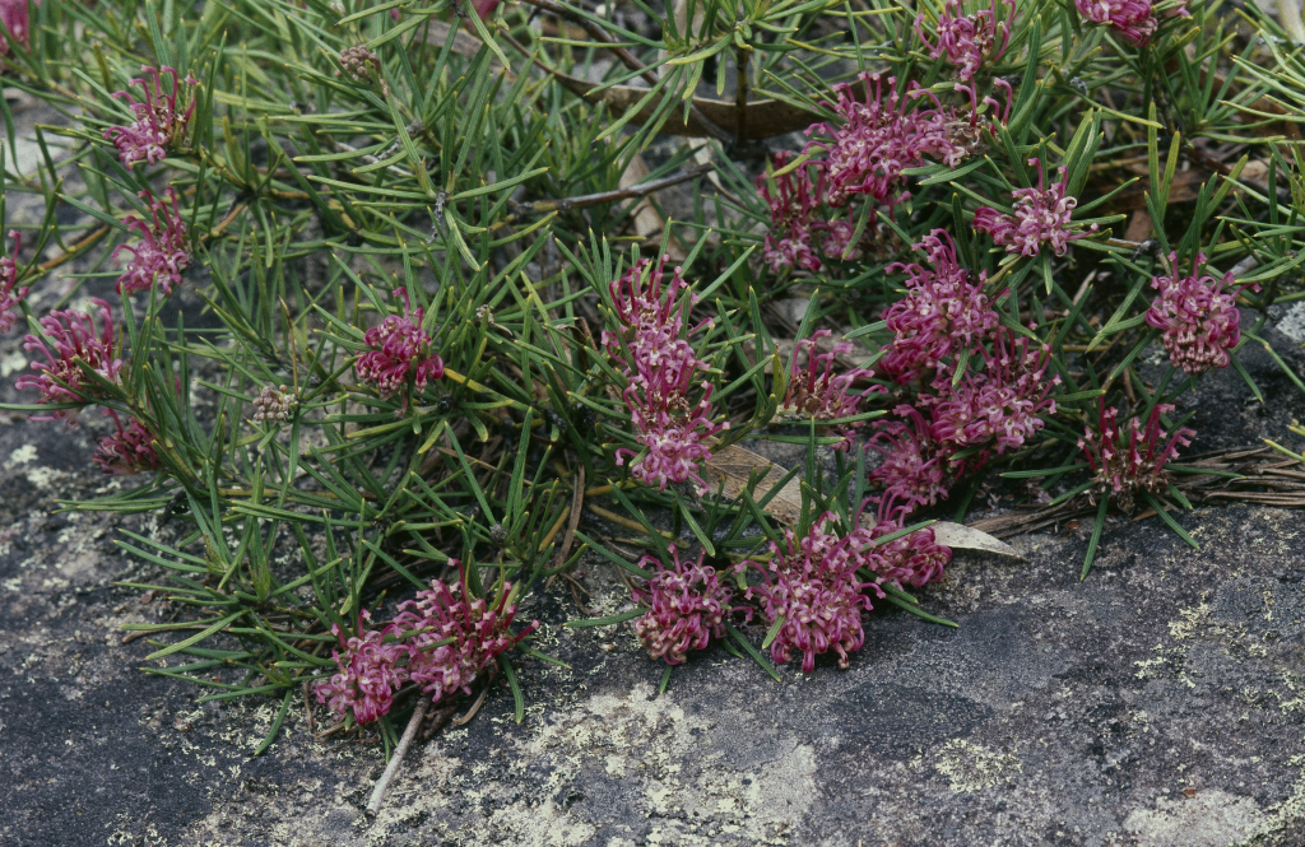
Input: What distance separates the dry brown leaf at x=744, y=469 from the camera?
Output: That's 479 millimetres.
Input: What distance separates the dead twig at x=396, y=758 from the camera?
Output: That's 418 millimetres.
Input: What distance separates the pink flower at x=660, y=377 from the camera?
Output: That's 416 millimetres.
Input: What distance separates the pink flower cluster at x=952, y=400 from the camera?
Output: That's 443 millimetres.
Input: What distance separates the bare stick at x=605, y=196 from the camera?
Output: That's 509 millimetres.
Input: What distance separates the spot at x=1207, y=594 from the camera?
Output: That's 423 millimetres.
